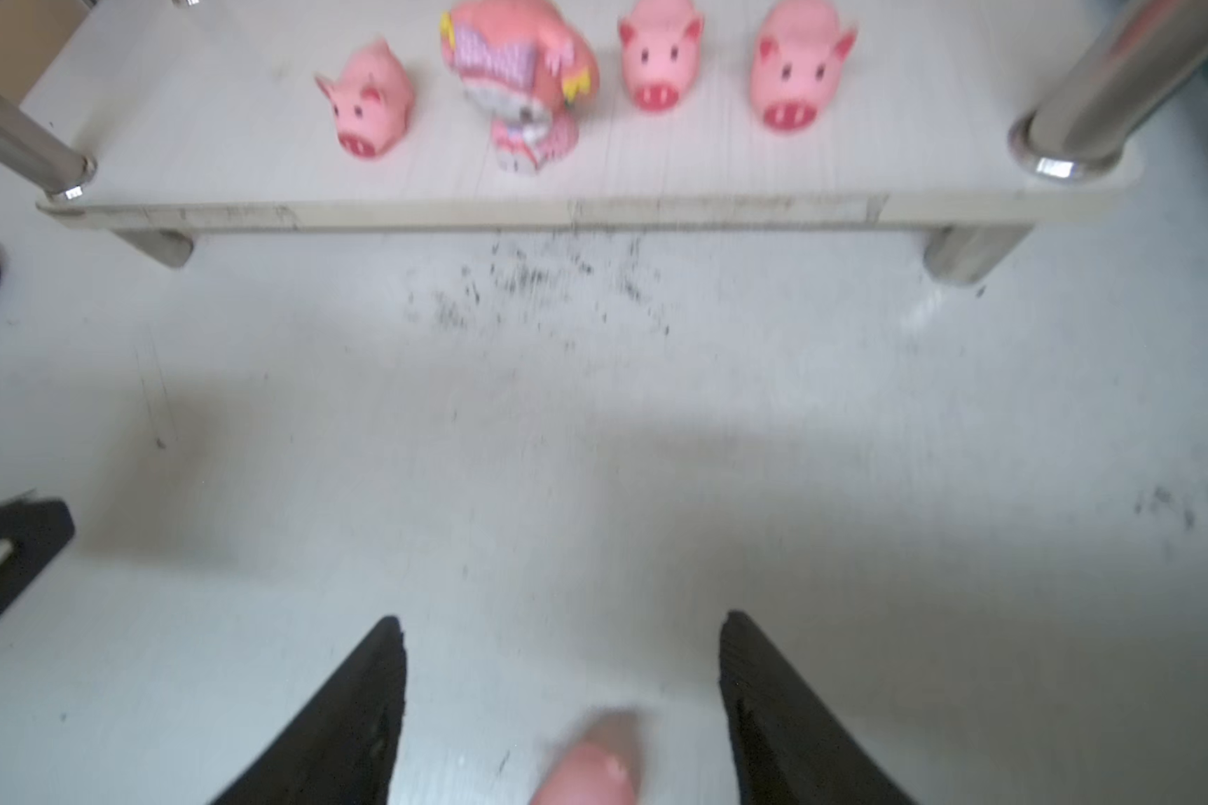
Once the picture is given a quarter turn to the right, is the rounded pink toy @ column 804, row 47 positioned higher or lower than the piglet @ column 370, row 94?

lower

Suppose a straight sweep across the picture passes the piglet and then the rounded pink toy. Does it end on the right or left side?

right

